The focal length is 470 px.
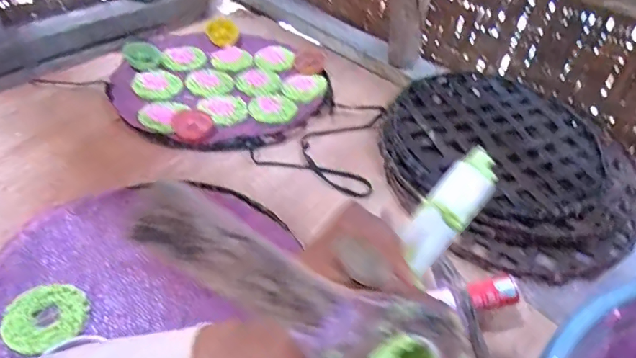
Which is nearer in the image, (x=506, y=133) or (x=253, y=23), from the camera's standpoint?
(x=506, y=133)

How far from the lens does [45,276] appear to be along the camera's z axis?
21.56 inches

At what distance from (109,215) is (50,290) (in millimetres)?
120

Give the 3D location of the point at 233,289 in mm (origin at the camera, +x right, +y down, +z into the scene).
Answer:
(-32, 41, 178)

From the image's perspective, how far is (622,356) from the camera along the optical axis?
45.3cm

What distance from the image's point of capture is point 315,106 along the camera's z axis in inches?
32.69

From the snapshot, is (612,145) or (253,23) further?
(253,23)

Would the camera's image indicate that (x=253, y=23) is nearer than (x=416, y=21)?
No

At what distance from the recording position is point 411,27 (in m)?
0.975

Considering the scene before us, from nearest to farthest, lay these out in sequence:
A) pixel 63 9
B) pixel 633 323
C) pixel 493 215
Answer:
pixel 633 323, pixel 493 215, pixel 63 9

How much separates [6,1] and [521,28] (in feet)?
3.857

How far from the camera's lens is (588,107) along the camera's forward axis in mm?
854

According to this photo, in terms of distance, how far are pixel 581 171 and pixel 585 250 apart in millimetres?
158

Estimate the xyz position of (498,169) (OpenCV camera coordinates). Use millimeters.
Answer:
(273, -14, 696)

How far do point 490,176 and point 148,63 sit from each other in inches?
27.25

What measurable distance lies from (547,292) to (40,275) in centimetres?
60.9

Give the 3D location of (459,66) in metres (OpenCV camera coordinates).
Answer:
(0.303, -0.241, 0.993)

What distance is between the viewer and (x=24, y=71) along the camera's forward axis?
1.100 metres

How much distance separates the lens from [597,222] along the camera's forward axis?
0.647 m

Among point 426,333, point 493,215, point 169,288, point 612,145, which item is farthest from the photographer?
point 612,145

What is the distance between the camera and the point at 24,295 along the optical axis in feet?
1.720

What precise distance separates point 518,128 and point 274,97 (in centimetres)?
42.8

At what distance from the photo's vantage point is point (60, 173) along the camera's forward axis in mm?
667
